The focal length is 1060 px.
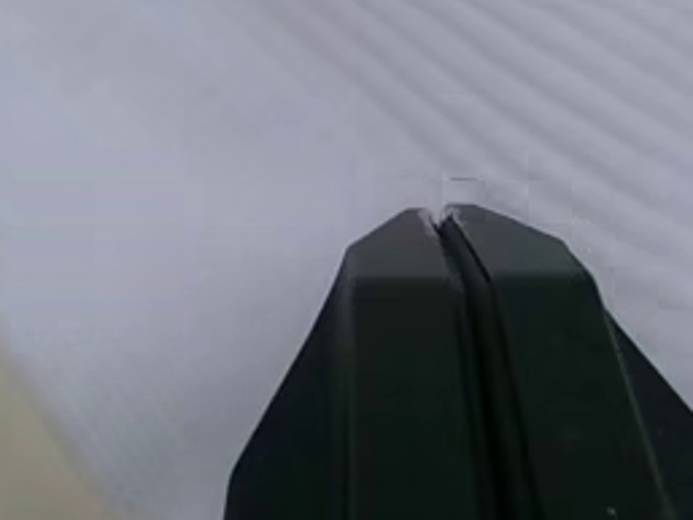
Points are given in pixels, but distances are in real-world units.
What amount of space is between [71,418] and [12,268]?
1.6cm

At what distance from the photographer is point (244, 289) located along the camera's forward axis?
0.10 meters

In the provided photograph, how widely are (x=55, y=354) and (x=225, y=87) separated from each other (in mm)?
32

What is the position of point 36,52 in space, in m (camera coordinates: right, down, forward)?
(-0.034, -0.023, 0.113)

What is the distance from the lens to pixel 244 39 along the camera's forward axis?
0.11 m

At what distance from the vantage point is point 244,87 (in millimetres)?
111

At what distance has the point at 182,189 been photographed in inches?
4.14

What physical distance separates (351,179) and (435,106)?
0.46 inches

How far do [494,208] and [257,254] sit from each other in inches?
0.92

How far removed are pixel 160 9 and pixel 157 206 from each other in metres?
0.03

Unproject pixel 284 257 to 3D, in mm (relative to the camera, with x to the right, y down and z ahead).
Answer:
(-6, 0, 102)

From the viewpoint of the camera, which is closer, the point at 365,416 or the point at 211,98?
the point at 365,416

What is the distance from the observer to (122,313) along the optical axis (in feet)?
0.33

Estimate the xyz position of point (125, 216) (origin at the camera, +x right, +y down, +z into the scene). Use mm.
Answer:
(-22, -4, 104)

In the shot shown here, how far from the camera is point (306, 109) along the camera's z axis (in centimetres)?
10.9

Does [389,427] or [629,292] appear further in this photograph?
[629,292]

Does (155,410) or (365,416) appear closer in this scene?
(365,416)

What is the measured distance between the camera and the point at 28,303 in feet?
0.33

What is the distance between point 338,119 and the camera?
0.11 m

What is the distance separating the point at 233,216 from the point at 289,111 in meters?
0.01

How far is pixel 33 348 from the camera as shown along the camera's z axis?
0.327ft
